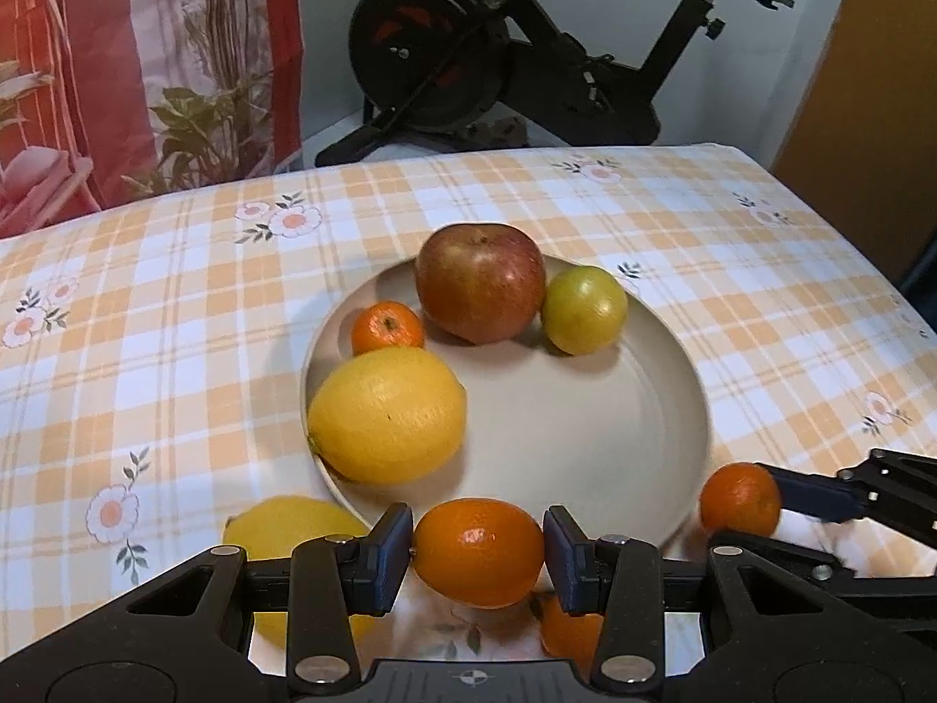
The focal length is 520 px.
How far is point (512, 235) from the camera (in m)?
0.25
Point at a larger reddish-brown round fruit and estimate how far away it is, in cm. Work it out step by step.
Pixel: (479, 275)
Opposite edges: (416, 284), (545, 284)
Apparent size = 545 - 416 = 129 px
Real size ≈ 6.4 cm
Distance = focal length × real size / apparent size = 520 × 6.4 / 129 = 25.8 cm
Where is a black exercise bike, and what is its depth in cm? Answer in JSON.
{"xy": [437, 55], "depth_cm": 109.6}
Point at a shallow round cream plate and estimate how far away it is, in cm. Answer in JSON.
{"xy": [607, 435], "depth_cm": 25.4}
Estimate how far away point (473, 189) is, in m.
0.38
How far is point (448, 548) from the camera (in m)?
0.14
